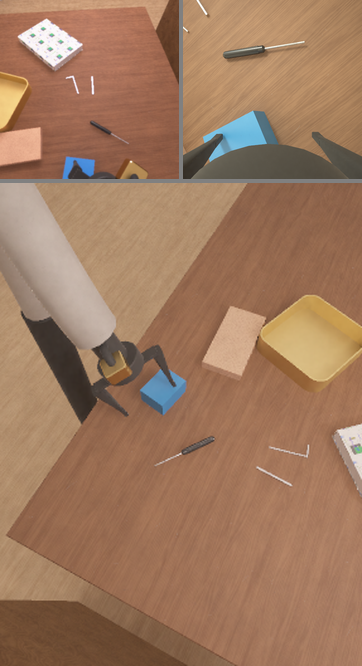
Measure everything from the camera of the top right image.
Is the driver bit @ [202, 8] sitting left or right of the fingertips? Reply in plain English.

The lateral correction needed for the driver bit @ [202, 8] is to the left.

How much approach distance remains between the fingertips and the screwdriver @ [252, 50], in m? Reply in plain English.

Measured along the approach axis, the fingertips are short of the screwdriver @ [252, 50] by 0.050 m.

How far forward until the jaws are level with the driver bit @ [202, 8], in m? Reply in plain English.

Moving straight along its axis, the tool tip reaches the level of the driver bit @ [202, 8] after 0.113 m.

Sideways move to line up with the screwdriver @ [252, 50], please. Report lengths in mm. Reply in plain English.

The left-right offset of the screwdriver @ [252, 50] with respect to the end effector is 22 mm to the left.

